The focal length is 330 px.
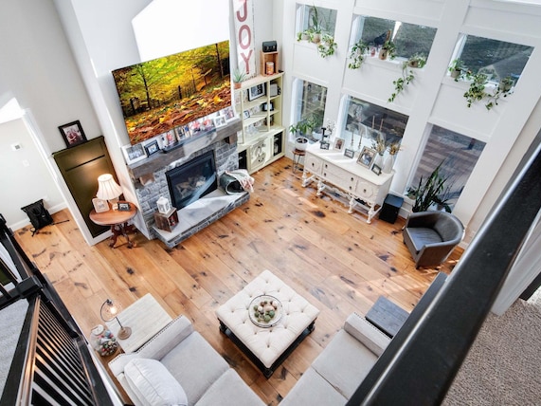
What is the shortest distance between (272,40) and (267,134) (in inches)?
63.9

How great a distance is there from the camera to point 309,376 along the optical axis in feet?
10.1

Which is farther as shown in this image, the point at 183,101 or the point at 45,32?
the point at 183,101

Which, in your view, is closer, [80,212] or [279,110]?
[80,212]

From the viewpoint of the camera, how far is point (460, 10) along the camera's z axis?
366cm

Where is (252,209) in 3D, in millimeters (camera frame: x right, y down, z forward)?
(-314, 108, 5632)

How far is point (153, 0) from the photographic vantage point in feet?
11.7

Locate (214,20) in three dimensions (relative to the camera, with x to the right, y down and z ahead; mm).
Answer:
(-741, -2413, 4294)

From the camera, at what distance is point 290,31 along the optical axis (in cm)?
542

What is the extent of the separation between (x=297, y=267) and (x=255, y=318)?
1.32 meters

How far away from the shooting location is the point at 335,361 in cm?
317

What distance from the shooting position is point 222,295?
4.27 meters

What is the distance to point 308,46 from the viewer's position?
533 cm

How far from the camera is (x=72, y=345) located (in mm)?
2002

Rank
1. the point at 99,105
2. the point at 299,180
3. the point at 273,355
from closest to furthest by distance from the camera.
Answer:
the point at 273,355
the point at 99,105
the point at 299,180

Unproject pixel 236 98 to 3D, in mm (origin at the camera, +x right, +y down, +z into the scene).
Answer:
(-581, -1777, 5515)

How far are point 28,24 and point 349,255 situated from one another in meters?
4.73

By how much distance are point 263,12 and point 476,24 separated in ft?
10.2

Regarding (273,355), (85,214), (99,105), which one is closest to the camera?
(273,355)

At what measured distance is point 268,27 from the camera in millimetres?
5508

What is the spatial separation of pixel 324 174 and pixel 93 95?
362 centimetres

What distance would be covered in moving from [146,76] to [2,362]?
3144mm

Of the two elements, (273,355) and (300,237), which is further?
(300,237)
